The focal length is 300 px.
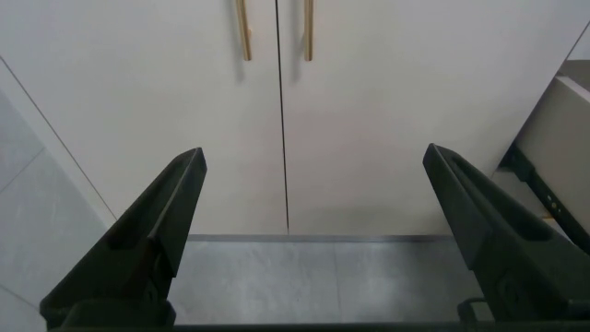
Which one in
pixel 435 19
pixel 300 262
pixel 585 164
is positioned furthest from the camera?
pixel 300 262

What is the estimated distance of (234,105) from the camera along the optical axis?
434 mm

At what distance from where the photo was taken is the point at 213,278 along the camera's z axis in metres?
0.71

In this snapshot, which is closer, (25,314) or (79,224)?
(25,314)

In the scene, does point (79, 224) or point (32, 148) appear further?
point (79, 224)

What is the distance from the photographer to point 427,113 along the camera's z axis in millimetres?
443

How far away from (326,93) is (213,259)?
1.692 feet

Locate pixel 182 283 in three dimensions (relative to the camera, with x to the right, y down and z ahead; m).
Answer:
(-0.269, 0.271, 0.712)

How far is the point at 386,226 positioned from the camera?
0.64m

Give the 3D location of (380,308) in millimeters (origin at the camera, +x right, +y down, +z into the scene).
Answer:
(192, 311, 669)

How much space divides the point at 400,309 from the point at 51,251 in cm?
70.9

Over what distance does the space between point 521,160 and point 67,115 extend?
745mm

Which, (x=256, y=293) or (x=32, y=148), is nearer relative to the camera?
(x=32, y=148)

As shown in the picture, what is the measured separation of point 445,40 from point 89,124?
523 millimetres

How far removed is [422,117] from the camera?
44.8cm

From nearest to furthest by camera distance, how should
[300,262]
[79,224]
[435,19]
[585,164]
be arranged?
1. [435,19]
2. [585,164]
3. [79,224]
4. [300,262]

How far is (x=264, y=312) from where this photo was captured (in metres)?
0.67

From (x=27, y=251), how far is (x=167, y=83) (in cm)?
37.4

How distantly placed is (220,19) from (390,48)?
21.1 cm

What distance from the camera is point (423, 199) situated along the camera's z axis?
579mm

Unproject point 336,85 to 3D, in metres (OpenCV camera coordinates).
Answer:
(0.057, -0.116, 0.411)

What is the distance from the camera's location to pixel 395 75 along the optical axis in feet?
1.32

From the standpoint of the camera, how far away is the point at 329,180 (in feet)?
1.77
